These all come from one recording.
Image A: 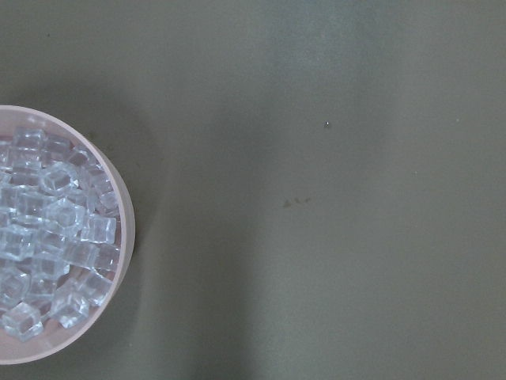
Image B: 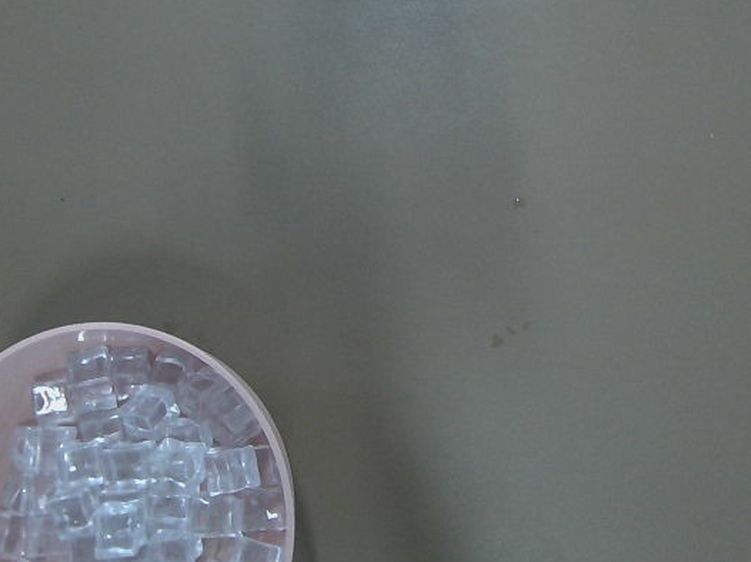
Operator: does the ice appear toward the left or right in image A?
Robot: Left.
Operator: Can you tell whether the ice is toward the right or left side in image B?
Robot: Left.
